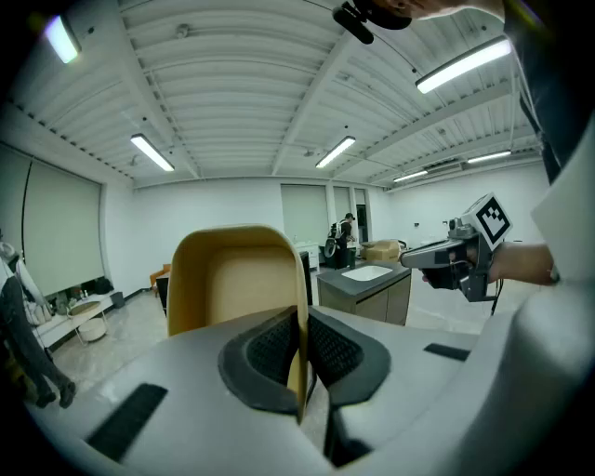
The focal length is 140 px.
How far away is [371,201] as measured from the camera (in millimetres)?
4760

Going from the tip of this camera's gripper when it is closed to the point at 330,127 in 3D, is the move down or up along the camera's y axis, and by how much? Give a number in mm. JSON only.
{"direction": "up", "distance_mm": 2100}

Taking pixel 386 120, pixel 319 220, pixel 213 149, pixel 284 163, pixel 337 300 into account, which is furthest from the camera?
pixel 319 220

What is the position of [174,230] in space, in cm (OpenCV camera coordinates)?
(-313.3, -18.4, 286.7)

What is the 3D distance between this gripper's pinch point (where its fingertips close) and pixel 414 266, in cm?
20.3

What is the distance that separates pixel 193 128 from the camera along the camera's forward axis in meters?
1.643

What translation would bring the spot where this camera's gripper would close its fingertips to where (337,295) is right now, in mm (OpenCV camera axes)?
(287, 378, 871)

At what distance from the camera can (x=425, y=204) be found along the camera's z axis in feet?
12.977

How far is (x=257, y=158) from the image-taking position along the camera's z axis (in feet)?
10.224

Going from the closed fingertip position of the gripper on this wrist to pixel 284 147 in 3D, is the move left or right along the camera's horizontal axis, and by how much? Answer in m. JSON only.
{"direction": "left", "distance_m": 0.270}

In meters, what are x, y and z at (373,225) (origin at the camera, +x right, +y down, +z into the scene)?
(2.694, -0.430, 4.688)

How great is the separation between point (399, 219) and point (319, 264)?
12.596ft

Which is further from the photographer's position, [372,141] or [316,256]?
[316,256]

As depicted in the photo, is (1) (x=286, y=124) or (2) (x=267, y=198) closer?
(1) (x=286, y=124)

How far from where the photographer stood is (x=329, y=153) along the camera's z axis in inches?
103.47

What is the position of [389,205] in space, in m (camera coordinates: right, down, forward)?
(3.700, -1.287, 5.077)

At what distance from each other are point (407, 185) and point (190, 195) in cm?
695.6

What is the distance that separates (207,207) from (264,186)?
164.9 cm

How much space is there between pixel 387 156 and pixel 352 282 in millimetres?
3844

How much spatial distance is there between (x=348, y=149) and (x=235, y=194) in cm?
311.0

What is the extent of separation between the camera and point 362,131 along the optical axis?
7.470 feet

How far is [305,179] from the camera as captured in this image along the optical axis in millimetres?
4299

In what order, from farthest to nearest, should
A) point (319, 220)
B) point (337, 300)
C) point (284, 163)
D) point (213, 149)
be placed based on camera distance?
point (319, 220) > point (284, 163) > point (213, 149) > point (337, 300)

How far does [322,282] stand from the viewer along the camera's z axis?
116.0cm

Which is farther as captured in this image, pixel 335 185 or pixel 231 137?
pixel 335 185

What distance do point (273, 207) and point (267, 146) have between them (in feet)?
5.422

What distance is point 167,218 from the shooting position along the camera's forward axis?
9.185 feet
